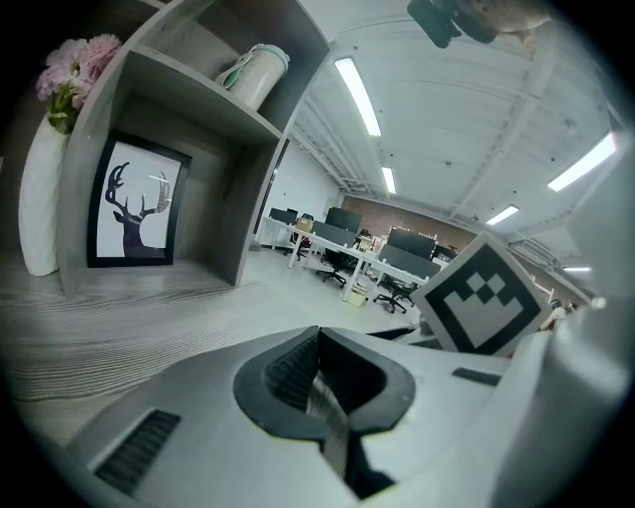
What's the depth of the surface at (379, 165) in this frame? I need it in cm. Approximately 283.5 cm
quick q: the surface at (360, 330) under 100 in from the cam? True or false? True
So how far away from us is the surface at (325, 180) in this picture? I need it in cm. Approximately 433.8 cm
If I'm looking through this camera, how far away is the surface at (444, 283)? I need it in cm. Approximately 7.1 cm
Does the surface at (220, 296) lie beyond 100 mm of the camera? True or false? True
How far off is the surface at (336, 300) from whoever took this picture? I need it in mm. Approximately 2135 mm
